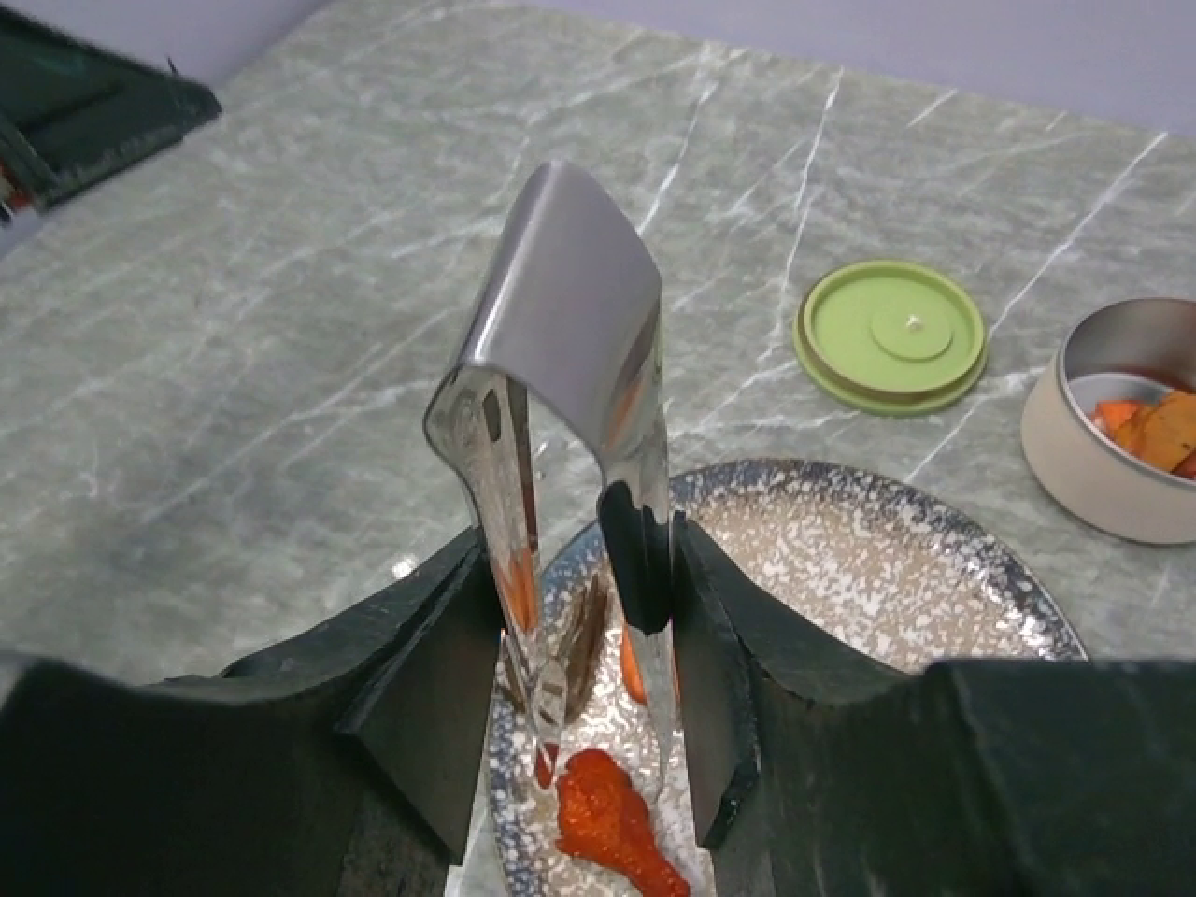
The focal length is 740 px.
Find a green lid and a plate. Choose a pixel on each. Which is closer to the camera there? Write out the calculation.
Green lid: at (890, 337), depth: about 44.1 cm
Plate: at (856, 550), depth: about 37.6 cm
Compare the depths: 37.6 < 44.1
Closer: plate
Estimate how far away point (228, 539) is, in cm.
43.0
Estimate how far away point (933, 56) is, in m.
0.574
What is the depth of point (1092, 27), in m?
0.509
